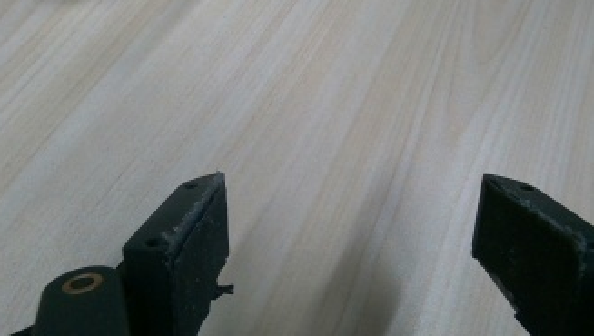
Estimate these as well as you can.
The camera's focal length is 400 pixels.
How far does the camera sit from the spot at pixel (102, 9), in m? Looks like 0.148 m.
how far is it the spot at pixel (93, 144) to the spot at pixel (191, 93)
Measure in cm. It comes to 3.6 cm.
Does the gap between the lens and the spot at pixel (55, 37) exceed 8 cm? Yep
